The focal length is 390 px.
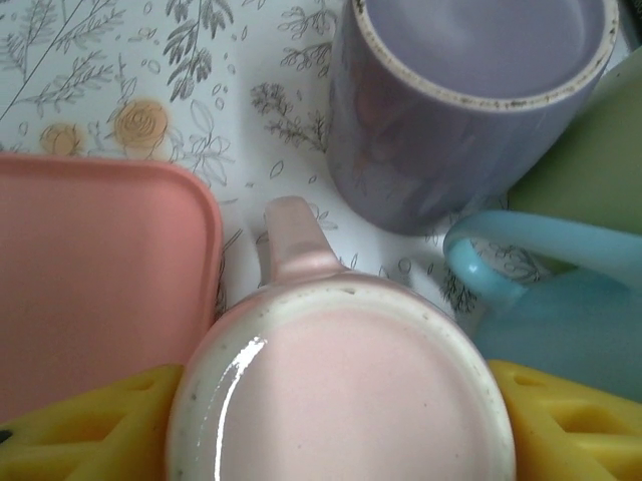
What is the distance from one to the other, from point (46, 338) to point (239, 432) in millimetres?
141

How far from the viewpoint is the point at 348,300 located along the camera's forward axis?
0.217 feet

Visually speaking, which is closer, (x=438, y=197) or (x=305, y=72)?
(x=438, y=197)

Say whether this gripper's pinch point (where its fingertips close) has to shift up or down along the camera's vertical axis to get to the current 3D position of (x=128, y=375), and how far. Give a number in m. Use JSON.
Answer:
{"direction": "down", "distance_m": 0.020}

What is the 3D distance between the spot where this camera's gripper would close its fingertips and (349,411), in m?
0.03

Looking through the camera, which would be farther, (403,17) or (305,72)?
(305,72)

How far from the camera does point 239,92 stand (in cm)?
19.8

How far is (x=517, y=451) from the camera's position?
71mm

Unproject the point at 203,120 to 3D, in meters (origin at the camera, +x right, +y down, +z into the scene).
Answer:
(-0.060, -0.060, 0.193)

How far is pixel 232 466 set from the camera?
6.1 centimetres

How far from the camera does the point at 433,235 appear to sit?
0.18 m

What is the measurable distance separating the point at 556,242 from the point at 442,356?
59mm

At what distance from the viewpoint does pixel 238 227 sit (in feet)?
0.58

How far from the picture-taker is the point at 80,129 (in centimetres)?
19.1

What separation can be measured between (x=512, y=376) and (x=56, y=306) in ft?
0.57

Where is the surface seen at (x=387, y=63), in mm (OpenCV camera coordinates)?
(16, -46, 101)

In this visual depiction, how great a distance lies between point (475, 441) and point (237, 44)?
210mm

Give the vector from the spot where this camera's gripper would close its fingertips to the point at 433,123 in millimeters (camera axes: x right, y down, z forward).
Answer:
(28, -66, 12)

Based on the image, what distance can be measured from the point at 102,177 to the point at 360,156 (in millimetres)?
121

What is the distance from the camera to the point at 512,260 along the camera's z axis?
0.570ft

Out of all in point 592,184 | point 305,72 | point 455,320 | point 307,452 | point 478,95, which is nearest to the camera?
point 307,452

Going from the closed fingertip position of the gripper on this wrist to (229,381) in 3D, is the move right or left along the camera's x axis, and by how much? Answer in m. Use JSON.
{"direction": "left", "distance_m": 0.017}

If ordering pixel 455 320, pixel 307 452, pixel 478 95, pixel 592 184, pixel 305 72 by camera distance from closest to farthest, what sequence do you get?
pixel 307 452
pixel 478 95
pixel 592 184
pixel 455 320
pixel 305 72

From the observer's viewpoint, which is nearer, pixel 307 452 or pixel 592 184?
pixel 307 452

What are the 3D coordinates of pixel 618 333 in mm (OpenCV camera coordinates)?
(72, 23, 95)

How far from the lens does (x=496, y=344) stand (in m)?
0.14

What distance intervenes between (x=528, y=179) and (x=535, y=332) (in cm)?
7.0
